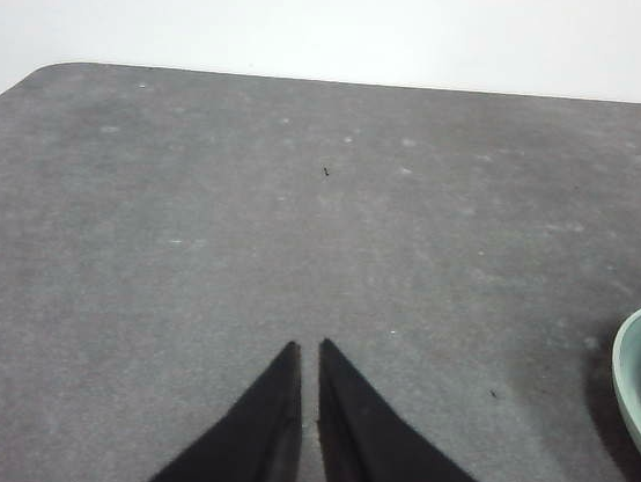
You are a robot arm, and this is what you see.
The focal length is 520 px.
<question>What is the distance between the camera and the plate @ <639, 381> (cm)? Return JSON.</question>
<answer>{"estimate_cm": 29.7}</answer>
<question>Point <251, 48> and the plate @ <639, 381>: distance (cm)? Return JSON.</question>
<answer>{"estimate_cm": 55.9}</answer>
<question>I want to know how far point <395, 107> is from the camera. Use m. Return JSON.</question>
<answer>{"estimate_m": 0.650}</answer>
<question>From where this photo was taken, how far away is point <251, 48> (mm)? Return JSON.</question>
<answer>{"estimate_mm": 667}</answer>
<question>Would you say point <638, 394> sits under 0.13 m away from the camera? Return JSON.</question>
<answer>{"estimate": false}</answer>
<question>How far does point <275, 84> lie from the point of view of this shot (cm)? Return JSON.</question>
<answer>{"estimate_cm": 68.0}</answer>
